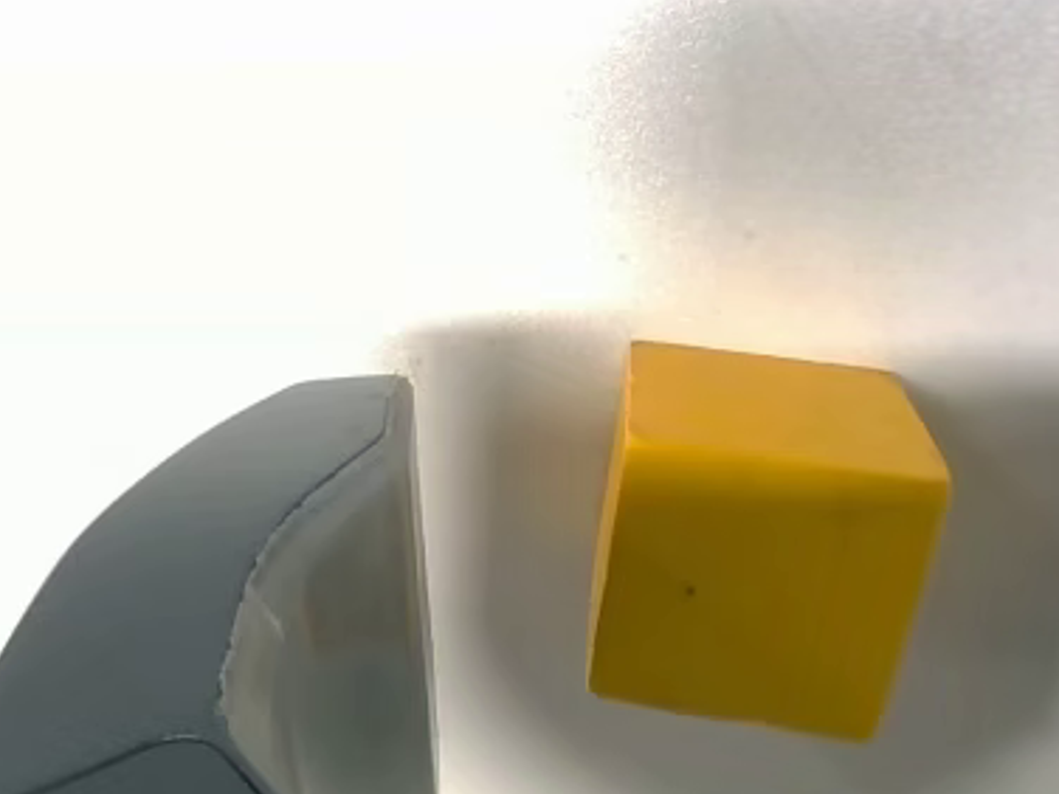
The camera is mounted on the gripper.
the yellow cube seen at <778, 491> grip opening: 4.1 centimetres.
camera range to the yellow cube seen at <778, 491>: 13.7 centimetres.
